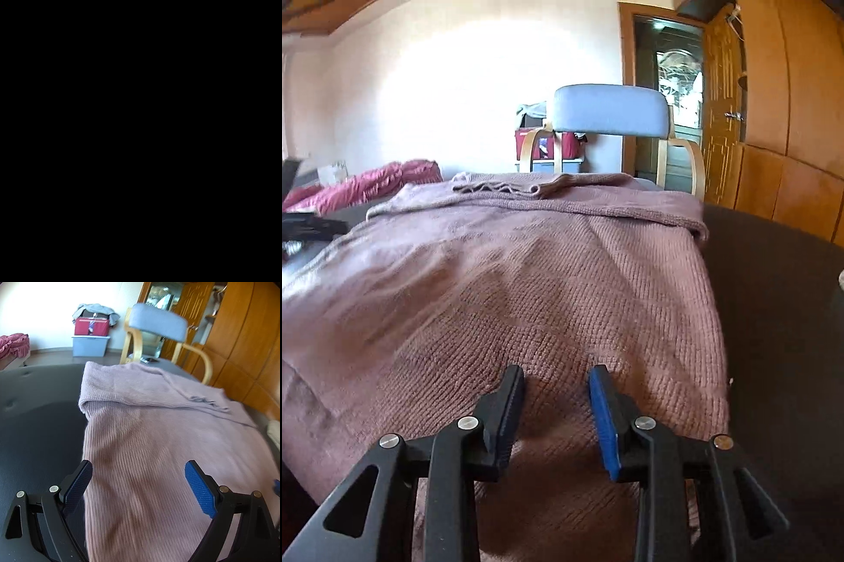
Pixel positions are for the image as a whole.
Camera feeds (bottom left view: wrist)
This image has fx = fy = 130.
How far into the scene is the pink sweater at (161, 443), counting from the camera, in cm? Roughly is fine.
about 19 cm

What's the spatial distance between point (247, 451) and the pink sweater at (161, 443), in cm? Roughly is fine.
about 23 cm

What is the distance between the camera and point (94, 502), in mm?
about 109 mm

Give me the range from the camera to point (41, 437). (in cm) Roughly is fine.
about 15 cm

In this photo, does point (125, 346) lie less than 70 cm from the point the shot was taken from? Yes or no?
no

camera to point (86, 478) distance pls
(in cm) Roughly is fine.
about 9 cm

